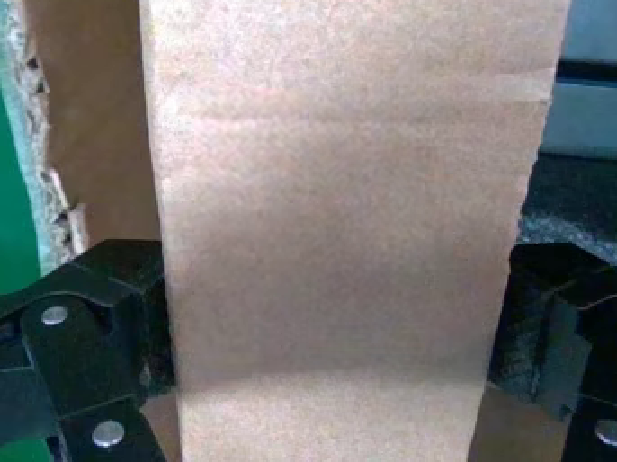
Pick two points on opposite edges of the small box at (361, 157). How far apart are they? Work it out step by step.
Physical size ≈ 5.8 cm
Endpoints: (153, 173), (538, 144)
Apparent size = √((538 - 153)² + (173 - 144)²) = 386 px
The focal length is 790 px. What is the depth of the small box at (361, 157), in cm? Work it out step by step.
Depth = focal length × physical size / apparent size = 790 × 5.8 / 386 = 11.9 cm
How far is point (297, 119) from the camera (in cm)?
11.4
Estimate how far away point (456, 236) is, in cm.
12.5
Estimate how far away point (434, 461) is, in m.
0.152
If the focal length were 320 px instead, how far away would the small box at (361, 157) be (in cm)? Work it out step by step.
Depth = focal length × physical size / apparent size = 320 × 5.8 / 386 = 4.8 cm
